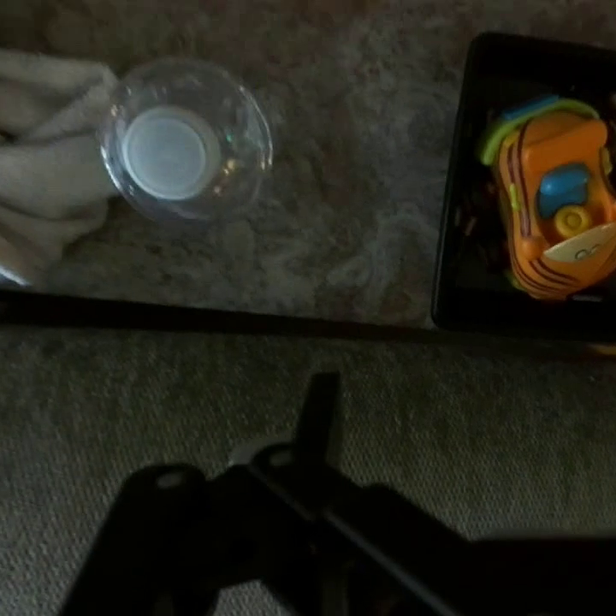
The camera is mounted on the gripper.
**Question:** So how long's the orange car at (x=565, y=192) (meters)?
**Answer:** 0.114m.

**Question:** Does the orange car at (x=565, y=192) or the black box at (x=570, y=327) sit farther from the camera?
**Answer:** The black box.

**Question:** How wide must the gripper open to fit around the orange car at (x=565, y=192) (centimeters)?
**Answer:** 6.3cm.

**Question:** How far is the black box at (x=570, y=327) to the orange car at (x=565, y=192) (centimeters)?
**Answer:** 9.8cm.

